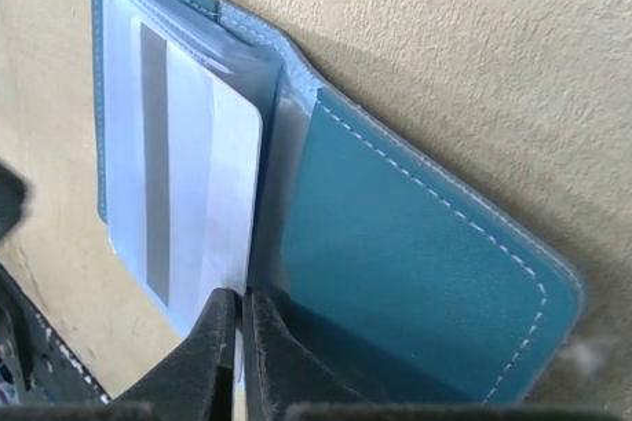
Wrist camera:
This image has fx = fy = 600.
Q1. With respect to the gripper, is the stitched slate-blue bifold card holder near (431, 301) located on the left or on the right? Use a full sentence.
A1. To bring the tool in line with the stitched slate-blue bifold card holder, nudge it right.

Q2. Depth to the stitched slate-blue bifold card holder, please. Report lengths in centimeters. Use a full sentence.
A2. The camera is separated from the stitched slate-blue bifold card holder by 10.4 cm.

